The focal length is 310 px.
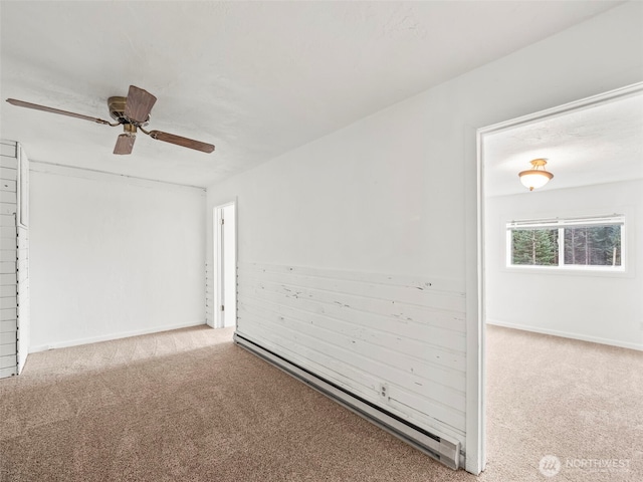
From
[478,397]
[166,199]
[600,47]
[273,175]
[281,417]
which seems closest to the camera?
[600,47]

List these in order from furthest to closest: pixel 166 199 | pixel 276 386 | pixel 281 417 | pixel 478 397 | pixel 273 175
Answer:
pixel 166 199
pixel 273 175
pixel 276 386
pixel 281 417
pixel 478 397

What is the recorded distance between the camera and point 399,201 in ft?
7.46

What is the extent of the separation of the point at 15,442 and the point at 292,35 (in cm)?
318

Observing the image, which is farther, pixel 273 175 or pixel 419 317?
pixel 273 175

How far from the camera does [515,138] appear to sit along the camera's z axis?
9.24ft

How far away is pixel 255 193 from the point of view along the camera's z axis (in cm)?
399

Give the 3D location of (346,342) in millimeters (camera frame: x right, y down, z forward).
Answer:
(215, 893, 2672)

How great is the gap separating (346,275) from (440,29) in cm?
183

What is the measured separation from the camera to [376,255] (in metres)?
2.44

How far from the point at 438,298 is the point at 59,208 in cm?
476

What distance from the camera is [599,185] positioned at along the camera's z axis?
4527 millimetres

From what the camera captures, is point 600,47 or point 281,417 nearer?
point 600,47

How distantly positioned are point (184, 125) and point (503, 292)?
5.57m

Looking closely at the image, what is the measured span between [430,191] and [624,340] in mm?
4395

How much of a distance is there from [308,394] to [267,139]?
2.46 m

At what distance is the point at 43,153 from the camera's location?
11.5 feet

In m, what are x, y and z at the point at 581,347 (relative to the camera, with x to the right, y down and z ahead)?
(3.55, 1.46, 4.17)

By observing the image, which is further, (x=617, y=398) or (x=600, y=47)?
(x=617, y=398)

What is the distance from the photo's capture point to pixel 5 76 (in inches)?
73.8

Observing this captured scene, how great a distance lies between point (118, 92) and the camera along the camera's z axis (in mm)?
2066

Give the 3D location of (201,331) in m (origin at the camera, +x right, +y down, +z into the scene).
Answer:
(-1.91, 1.44, 4.85)

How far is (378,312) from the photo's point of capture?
2393mm
